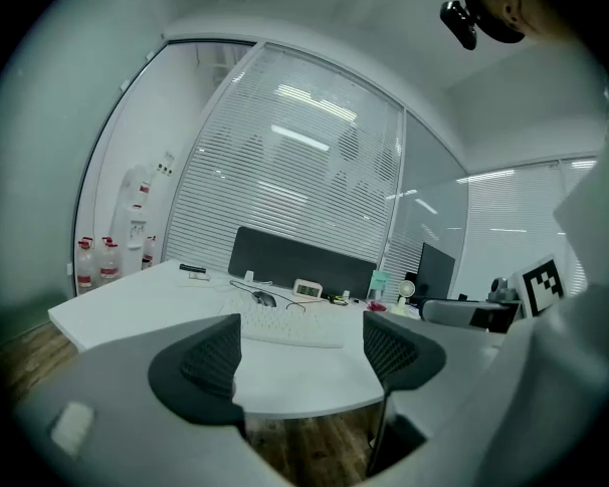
- how far apart the point at x=254, y=355 and the point at x=244, y=162
Measure in cm. Number only.
= 80.4
- Is the point at x=244, y=162 located more distant from the camera compared to the point at x=443, y=188?
= No
- What's the 3D distance the point at x=353, y=318 to the point at x=288, y=255, in cm? Number only.
= 41.2
